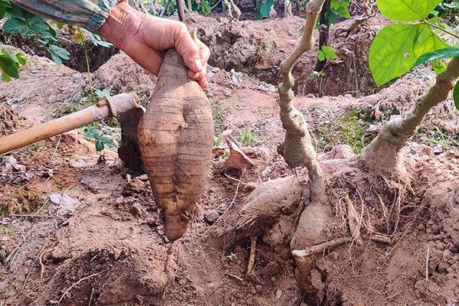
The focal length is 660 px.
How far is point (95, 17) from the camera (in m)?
0.91
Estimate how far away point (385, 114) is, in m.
1.35
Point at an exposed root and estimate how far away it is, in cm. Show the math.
Pixel: (320, 247)
Edges: (293, 255), (350, 239)
Span in the image = √((350 - 293)² + (255 - 239)²) = 59 px
True span ≈ 8.2 cm
Depth = focal length · true span / span in the image = 660 · 8.2 / 59 = 91.7 cm
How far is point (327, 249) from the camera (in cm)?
91.3
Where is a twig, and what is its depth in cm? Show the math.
Pixel: (224, 213)
Edges: (196, 242), (243, 172)
Span in the image = √((243 - 196)² + (242 - 172)²) = 84 px
True span ≈ 13.2 cm
Depth = focal length · true span / span in the image = 660 · 13.2 / 84 = 103.7 cm
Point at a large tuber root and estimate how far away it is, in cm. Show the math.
Pixel: (177, 143)
Edges: (174, 50), (177, 238)
Span in the image = √((177 - 174)² + (238 - 50)²) = 188 px
True span ≈ 25.0 cm
Depth = focal length · true span / span in the image = 660 · 25.0 / 188 = 87.8 cm
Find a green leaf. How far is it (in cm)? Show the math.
Pixel: (399, 50)
Edges: (369, 68), (431, 30)
Span in the image = √((431 - 369)² + (68 - 30)²) = 73 px
True span ≈ 8.3 cm
Depth = focal length · true span / span in the image = 660 · 8.3 / 73 = 75.0 cm
